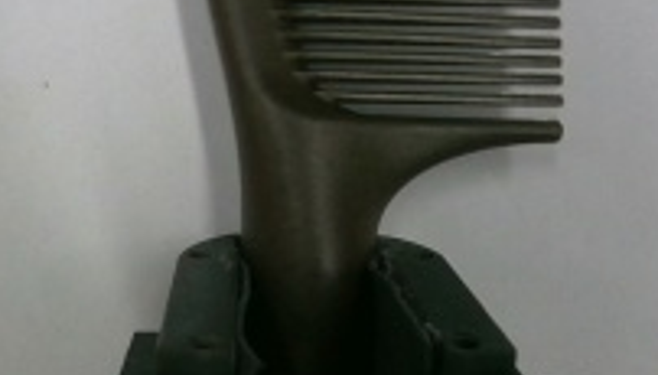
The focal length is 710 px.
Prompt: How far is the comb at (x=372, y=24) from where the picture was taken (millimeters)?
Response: 86 mm

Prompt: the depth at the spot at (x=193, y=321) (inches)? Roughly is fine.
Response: 3 in

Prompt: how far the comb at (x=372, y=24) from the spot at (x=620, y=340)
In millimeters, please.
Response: 67 mm

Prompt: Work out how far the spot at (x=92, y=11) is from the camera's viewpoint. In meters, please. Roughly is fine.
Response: 0.10 m

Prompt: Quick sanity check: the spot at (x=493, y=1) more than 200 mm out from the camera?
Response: No

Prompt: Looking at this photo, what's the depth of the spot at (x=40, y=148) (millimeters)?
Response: 99 mm

